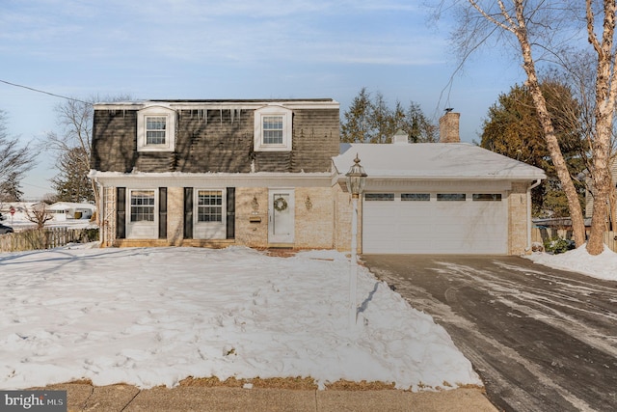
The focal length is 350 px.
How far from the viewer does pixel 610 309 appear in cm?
688

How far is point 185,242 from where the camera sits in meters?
14.2

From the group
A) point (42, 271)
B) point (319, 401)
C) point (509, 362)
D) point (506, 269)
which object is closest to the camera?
point (319, 401)

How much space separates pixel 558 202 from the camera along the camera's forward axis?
81.5 feet

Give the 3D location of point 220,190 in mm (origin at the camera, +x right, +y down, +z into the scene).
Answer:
(-3584, -627, 14289)

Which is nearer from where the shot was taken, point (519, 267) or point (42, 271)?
point (42, 271)

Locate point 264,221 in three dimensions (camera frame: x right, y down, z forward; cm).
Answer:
(-177, 62, 1416)

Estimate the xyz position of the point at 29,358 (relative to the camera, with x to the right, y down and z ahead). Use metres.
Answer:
(-3.23, 1.76, 4.07)

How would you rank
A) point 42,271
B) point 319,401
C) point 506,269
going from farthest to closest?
point 506,269, point 42,271, point 319,401

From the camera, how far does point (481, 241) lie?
44.7ft

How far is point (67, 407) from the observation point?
3.33m

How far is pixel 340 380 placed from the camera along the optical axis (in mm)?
3881

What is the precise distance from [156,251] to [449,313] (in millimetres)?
9665

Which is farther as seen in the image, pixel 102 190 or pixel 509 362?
pixel 102 190

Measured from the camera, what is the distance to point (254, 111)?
1477cm

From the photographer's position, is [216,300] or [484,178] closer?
[216,300]

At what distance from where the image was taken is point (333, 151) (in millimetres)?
14398

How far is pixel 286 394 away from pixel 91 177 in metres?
13.7

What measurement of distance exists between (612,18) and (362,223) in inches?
404

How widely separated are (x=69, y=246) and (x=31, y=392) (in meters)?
14.6

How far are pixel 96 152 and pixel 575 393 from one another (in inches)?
650

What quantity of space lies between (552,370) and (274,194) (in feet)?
36.5

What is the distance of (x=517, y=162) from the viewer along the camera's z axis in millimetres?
13992
